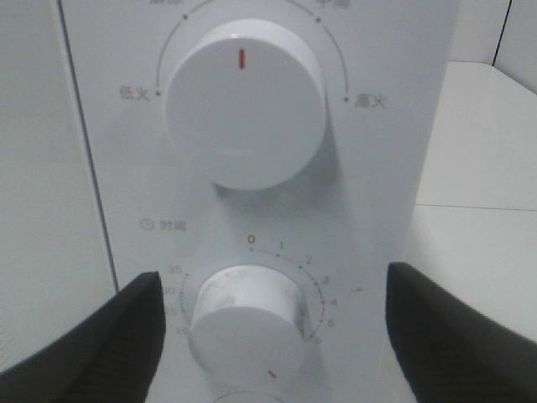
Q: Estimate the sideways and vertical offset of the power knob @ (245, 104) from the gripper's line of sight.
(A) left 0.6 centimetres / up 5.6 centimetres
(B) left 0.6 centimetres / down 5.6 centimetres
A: (A)
